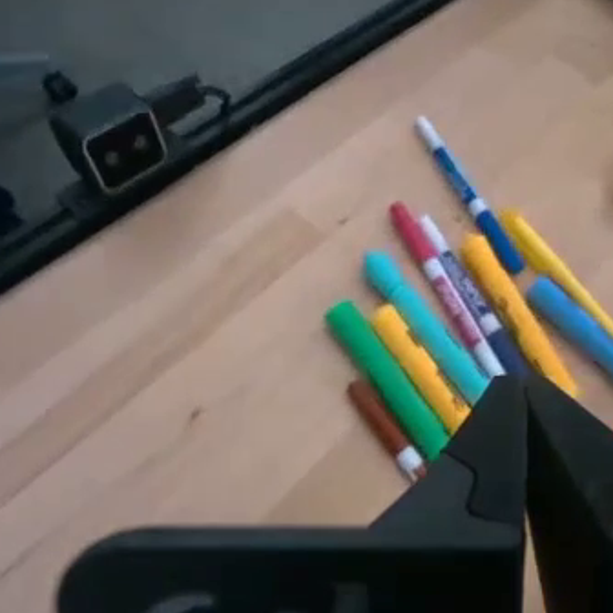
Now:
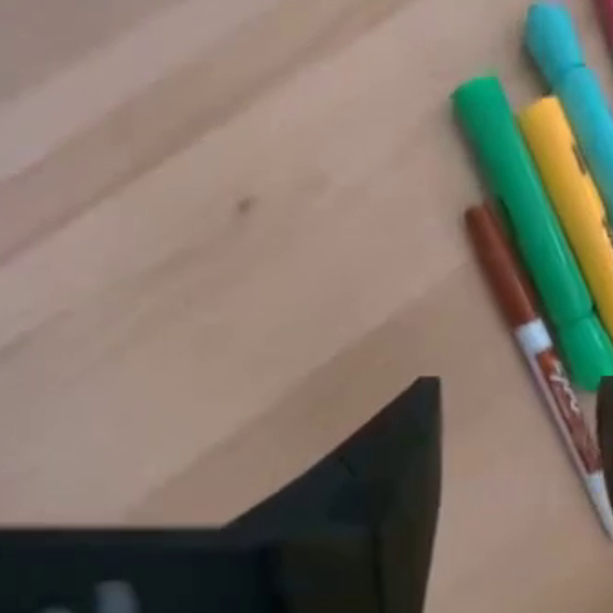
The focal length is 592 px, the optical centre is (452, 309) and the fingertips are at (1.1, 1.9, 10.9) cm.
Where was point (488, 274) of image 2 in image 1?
[369, 423]
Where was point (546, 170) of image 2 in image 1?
[394, 349]
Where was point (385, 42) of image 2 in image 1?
[275, 294]
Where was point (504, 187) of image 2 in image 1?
[370, 366]
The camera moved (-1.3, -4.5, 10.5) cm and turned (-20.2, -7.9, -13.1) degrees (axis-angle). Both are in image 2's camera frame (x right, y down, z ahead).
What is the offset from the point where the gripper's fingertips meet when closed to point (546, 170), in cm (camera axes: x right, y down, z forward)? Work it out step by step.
Match in image 1: (394, 349)
Lens distortion: small
Corrected for the turn = (394, 349) rotated by (20.2, 7.9, 13.1) degrees = (492, 132)
Parallax in x = 492 - 546 = -54 px
Pixels from centre = 492 - 452 = 40 px
Depth = (focal length × move right - pixels from centre × move ahead) / parallax = (592 × (-1.3) - 40 × 10.5) / (-54) = (-769.6 - 420) / (-54) = -1189.6 / (-54) = 22.0 cm
Right of the camera = (x - centre x) × depth / focal length = (546 - 452) × 22.0 / 592 = 3.5 cm
Down from the camera = (y - centre y) × depth / focal length = (170 - 309) × 22.0 / 592 = -5.2 cm
Offset = (right, down, depth) - fingertips = (3.5, -5.2, 22.0) - (1.1, 1.9, 10.9) = (2.4, -7.1, 11.1) cm
Between the fingers? no
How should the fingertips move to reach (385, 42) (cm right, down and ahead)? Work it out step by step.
Match in image 1: (275, 294)
Lens distortion: small
Corrected for the turn = (275, 294) rotated by (20.2, 7.9, 13.1) degrees = (383, 46)
Parallax in y = 46 - 42 = 4 px, too small to triangulate
Depth ≈ 23.1 cm
Right of the camera = (x - centre x) × depth / focal length = (385 - 452) × 23.1 / 592 = -2.6 cm
Down from the camera = (y - centre y) × depth / focal length = (42 - 309) × 23.1 / 592 = -10.4 cm
Offset = (right, down, depth) - fingertips = (-2.6, -10.4, 23.1) - (1.1, 1.9, 10.9) = (-3.7, -12.3, 12.2) cm
Between the fingers? no
